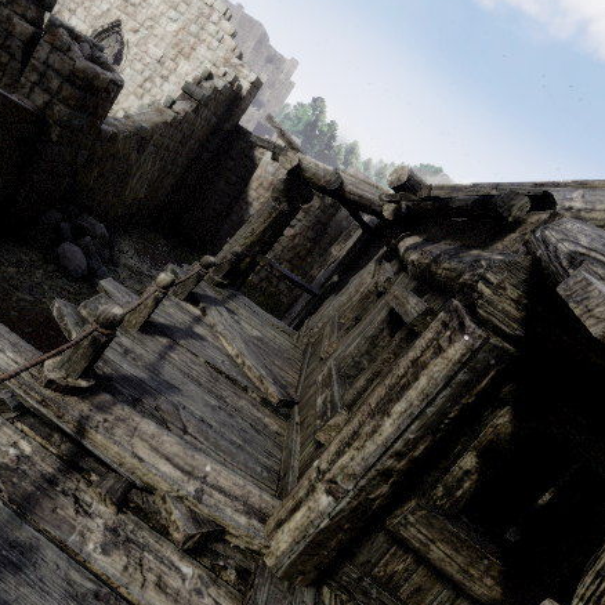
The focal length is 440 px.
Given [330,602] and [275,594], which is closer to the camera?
[275,594]

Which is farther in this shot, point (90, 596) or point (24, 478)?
point (24, 478)

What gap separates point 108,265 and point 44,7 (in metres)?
6.30

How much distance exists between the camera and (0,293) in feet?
25.8

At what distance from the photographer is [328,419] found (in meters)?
3.87

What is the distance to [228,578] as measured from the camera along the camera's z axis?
3057 mm

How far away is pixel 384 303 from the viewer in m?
5.53

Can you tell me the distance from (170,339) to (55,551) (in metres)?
2.85

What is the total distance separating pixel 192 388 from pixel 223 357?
1.03 meters

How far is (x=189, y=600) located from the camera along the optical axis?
2771mm

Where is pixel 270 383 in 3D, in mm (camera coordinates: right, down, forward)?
(-413, 973, 5377)

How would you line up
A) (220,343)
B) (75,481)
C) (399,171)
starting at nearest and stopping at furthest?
(75,481), (220,343), (399,171)

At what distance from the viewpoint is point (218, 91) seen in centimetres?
1622

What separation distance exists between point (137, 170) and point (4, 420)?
1305 cm

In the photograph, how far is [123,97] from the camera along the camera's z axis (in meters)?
18.4

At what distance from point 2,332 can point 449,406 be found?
11.5ft

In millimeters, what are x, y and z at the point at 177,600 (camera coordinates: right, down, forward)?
(-783, 1840, 2717)

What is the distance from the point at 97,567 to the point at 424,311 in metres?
2.87

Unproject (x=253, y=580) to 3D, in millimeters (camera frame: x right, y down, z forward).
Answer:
(-342, 1872, 3006)

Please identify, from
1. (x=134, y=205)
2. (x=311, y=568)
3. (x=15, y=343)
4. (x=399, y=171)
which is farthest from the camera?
(x=134, y=205)

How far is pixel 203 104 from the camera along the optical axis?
1580 cm

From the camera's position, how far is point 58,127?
9.07 metres

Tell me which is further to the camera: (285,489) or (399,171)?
(399,171)
